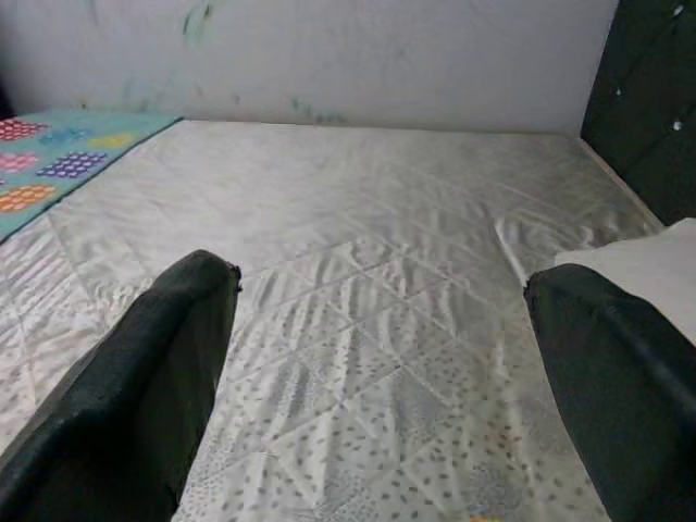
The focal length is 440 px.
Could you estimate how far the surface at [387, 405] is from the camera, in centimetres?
51.7 cm
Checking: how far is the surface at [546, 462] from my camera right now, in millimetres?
460 mm
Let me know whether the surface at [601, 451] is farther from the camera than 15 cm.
no
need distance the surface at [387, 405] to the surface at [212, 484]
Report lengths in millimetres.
201 mm
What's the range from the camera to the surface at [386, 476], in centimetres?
44.6 cm
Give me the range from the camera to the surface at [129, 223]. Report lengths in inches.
34.4 in
